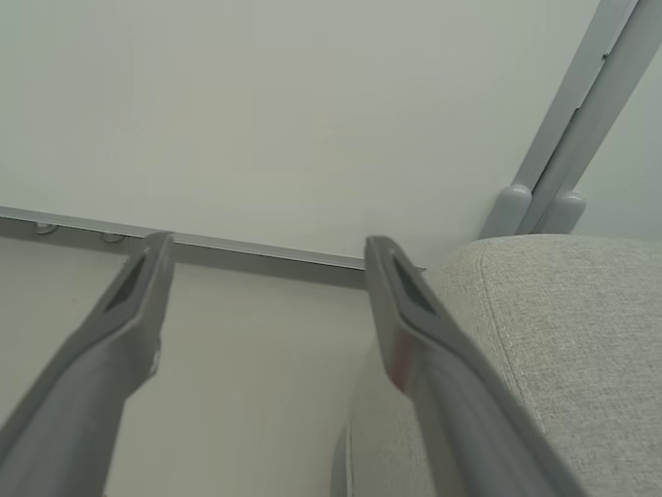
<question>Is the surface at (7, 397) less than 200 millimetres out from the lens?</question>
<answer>no</answer>
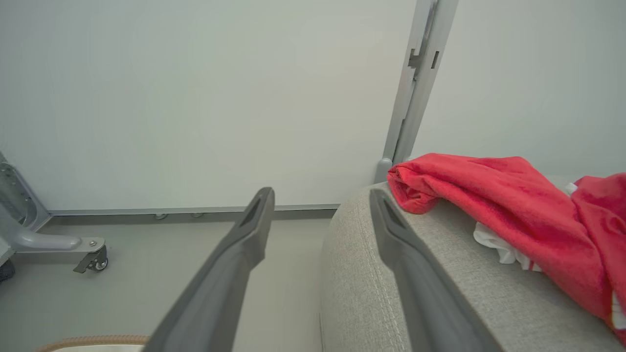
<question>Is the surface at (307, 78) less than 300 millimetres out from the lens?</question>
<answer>no</answer>
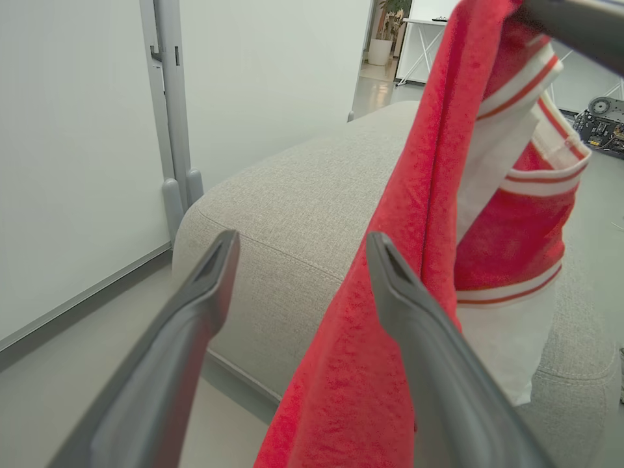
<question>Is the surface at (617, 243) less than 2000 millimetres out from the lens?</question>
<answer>yes</answer>
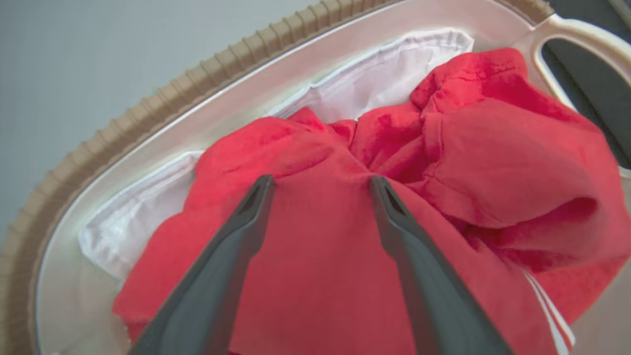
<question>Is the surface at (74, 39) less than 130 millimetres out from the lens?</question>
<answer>no</answer>
